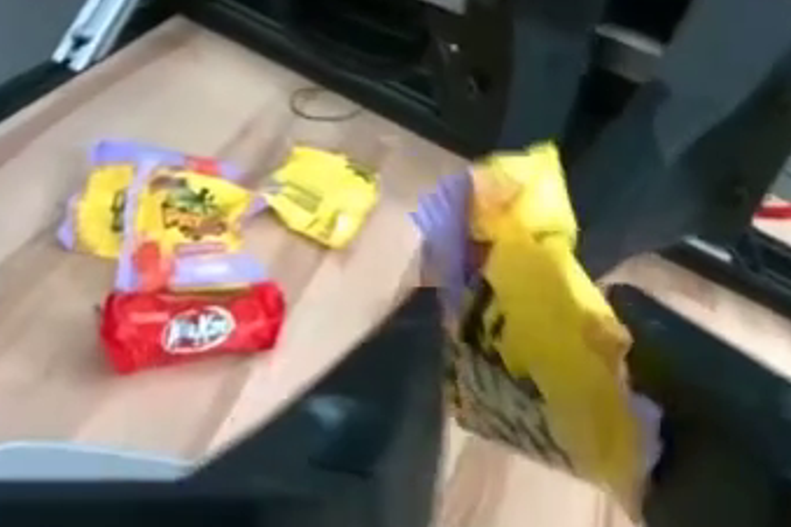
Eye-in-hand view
Q: Before I pick it up, is the red candy at (164, 329) wider than 40 mm? (Y/N)
A: N.
Q: distance camera the red candy at (164, 329)
A: 325 mm.
Q: How long is the red candy at (164, 329) in actual size?
A: 79 mm.
Q: Could you estimate how far the yellow candy packet at (537, 334) is from the camera?
A: 97 mm.
